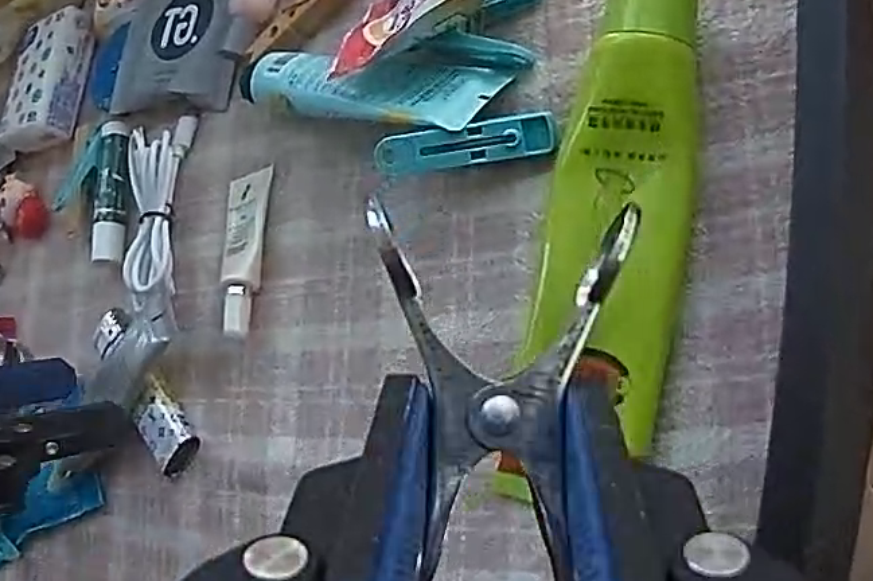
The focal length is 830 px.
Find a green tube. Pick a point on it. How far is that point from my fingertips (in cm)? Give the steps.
Where the fingertips would meet: pixel (502, 414), depth ≈ 12.9 cm
Green tube: pixel (638, 97), depth ≈ 22.5 cm
Ahead = object depth - fingertip depth = 22.5 - 12.9 = 9.6 cm
Right of the fingertips ≈ 3.8 cm
Down from the fingertips ≈ -6.1 cm
Straight-line distance = √(ahead² + right² + down²) = √(9.6² + 3.8² + (-6.1)²) = 12.0 cm
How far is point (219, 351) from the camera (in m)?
0.303
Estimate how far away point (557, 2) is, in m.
0.274
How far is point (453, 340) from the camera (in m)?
0.254
